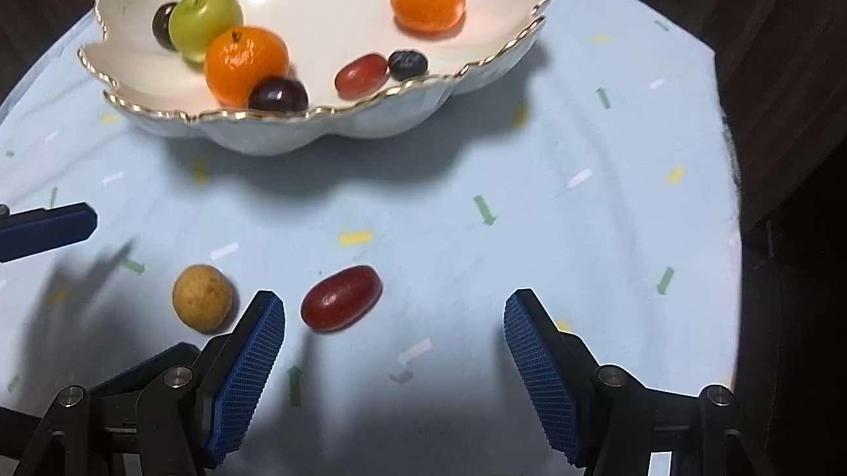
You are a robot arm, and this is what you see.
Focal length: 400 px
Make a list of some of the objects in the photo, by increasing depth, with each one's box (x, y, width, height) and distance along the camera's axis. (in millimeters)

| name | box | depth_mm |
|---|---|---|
| blueberry | [248, 77, 61, 36] | 180 |
| blueberry | [388, 50, 40, 31] | 207 |
| blueberry | [152, 2, 25, 50] | 218 |

